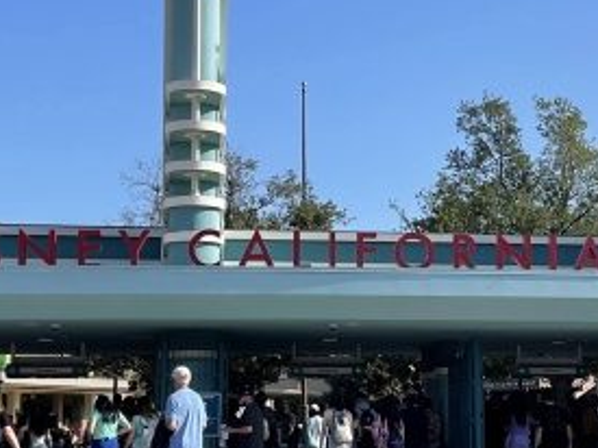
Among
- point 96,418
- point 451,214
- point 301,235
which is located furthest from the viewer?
point 451,214

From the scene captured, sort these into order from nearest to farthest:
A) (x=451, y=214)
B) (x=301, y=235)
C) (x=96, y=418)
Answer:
(x=96, y=418)
(x=301, y=235)
(x=451, y=214)

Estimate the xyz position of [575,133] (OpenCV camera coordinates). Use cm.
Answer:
(796, -261, 3901)

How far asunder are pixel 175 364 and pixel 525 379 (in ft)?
30.8

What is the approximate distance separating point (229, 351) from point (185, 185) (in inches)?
121

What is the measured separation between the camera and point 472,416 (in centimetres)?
2109

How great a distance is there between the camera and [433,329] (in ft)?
67.9

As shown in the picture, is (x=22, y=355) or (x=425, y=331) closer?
(x=425, y=331)

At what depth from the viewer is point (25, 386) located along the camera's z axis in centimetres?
3781

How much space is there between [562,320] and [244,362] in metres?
14.6

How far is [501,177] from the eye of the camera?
3878 cm

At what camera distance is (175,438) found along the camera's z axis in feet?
47.4

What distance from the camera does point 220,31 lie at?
896 inches

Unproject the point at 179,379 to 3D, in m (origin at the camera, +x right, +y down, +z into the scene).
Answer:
(-1.24, 1.62, 14.35)

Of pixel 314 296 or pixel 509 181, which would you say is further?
pixel 509 181

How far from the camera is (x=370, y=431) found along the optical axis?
20.8 m

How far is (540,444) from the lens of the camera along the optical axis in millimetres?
22980

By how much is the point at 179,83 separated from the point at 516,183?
18731mm

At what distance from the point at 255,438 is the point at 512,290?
4100 mm

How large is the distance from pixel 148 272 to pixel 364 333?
14.7 ft

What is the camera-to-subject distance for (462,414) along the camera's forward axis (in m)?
21.3

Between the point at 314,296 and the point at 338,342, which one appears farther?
the point at 338,342

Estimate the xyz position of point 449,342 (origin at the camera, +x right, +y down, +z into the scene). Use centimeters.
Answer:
(242, 192, 2193)
